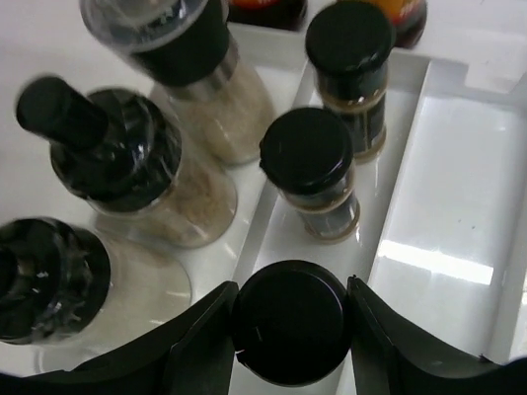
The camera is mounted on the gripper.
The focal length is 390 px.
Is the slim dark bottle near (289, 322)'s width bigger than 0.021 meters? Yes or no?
Yes.

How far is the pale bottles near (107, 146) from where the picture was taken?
17.1 centimeters from the camera.

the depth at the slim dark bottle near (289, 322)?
The slim dark bottle near (289, 322) sits about 11.8 centimeters away.

